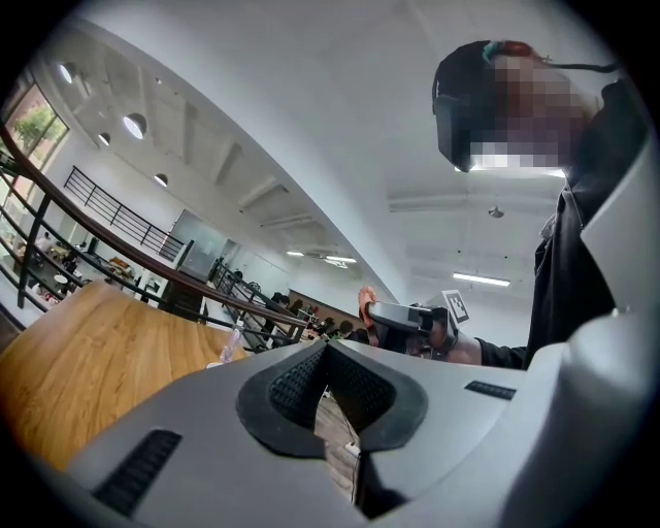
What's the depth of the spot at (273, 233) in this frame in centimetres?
669
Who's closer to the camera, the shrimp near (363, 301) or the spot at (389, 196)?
shrimp near (363, 301)
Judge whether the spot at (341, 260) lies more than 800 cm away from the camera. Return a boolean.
False
